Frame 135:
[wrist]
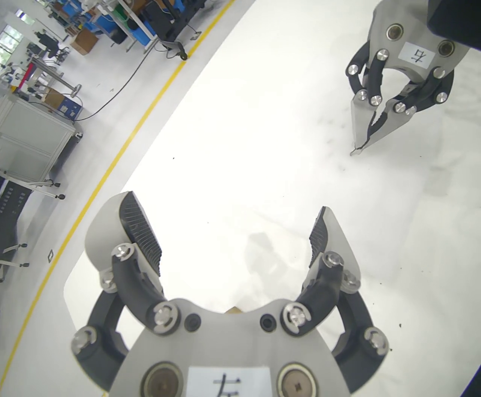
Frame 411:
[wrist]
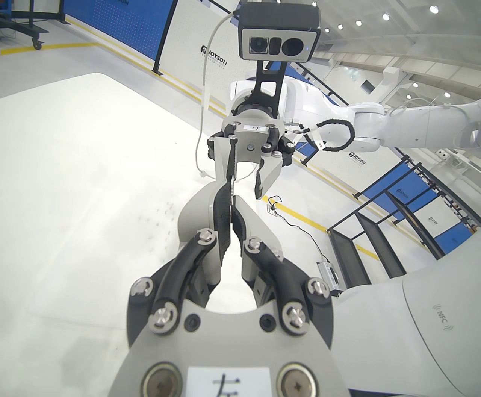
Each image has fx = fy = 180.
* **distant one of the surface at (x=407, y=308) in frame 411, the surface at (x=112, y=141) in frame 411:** The surface at (x=112, y=141) in frame 411.
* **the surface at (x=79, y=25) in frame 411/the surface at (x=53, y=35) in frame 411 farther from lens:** The surface at (x=79, y=25) in frame 411.
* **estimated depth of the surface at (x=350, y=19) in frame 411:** 4.2 meters.
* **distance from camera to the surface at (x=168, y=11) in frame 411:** 2.1 meters.
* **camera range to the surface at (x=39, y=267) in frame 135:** 2.0 meters.
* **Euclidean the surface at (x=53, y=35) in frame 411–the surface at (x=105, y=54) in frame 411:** 0.6 meters.
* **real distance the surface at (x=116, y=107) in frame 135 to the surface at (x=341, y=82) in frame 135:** 2.7 meters.
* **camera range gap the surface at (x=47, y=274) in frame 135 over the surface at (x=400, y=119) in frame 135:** 1.7 meters.
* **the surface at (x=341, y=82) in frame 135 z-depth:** 0.3 meters.
